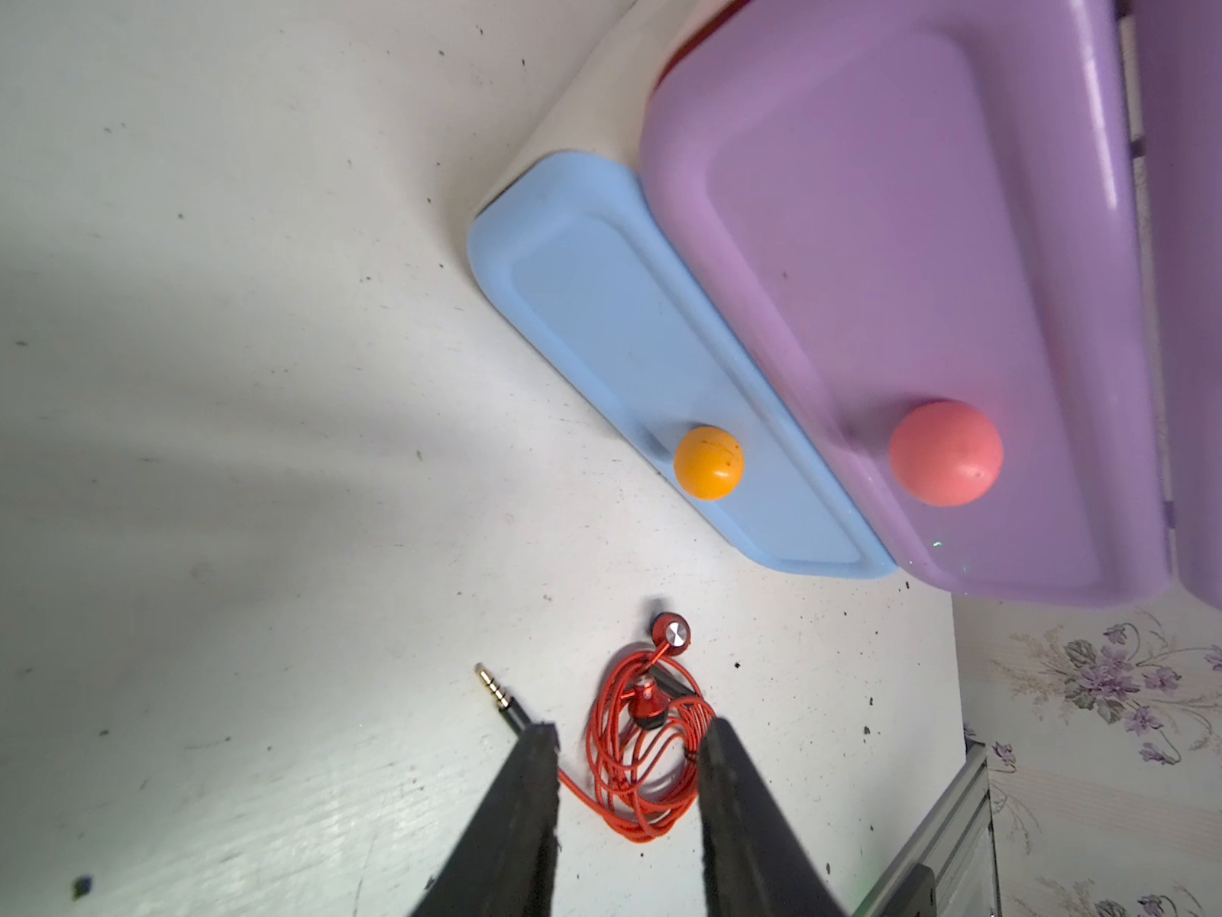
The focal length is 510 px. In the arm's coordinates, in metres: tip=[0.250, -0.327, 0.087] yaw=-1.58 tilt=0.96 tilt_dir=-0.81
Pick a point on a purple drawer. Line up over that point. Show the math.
Purple drawer: pixel (887, 154)
Spot straight below the gripper: (438, 667)
Offset right in the picture ≈ 0.016 m
Offset up in the picture ≈ 0.096 m
Picture right, in the arm's axes = (cos(yaw), sin(yaw)) = (cos(-1.58), sin(-1.58)) = (-0.009, -1.000)
Picture up, in the arm's axes = (-sin(yaw), cos(yaw)) = (1.000, -0.009)
Move = offset right · picture right + offset up · picture up = 0.016 · (-0.009, -1.000) + 0.096 · (1.000, -0.009) = (0.096, -0.017) m
New position = tip + move = (0.250, -0.327) + (0.096, -0.017) = (0.346, -0.344) m
Length of the move = √(0.096² + (-0.017)²) = 0.097 m
Already lined up (within 0.02 m)? 0.097 ≥ 0.02, so no
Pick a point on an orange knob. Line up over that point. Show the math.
Orange knob: pixel (948, 441)
Spot straight below the gripper: (438, 667)
Offset right in the picture ≈ 0.065 m
Offset up in the picture ≈ 0.056 m
Picture right, in the arm's axes = (cos(yaw), sin(yaw)) = (cos(-1.58), sin(-1.58)) = (-0.009, -1.000)
Picture up, in the arm's axes = (-sin(yaw), cos(yaw)) = (1.000, -0.009)
Move = offset right · picture right + offset up · picture up = 0.065 · (-0.009, -1.000) + 0.056 · (1.000, -0.009) = (0.055, -0.066) m
New position = tip + move = (0.250, -0.327) + (0.055, -0.066) = (0.305, -0.393) m
Length of the move = √(0.055² + (-0.066)²) = 0.086 m
Already lined up (within 0.02 m)? 0.086 ≥ 0.02, so no
